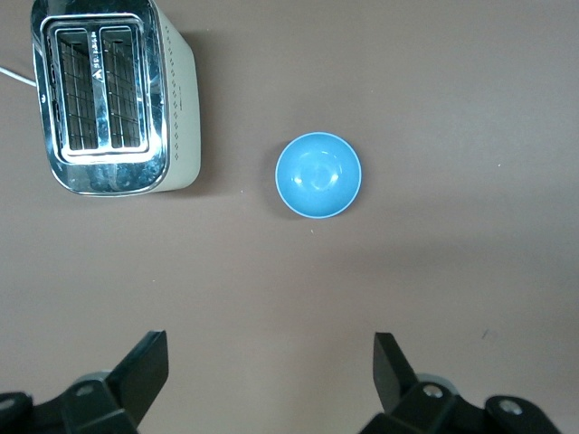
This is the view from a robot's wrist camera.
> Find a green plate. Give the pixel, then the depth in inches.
Not in frame.
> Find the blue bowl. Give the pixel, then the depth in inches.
(317, 174), 23.4 inches
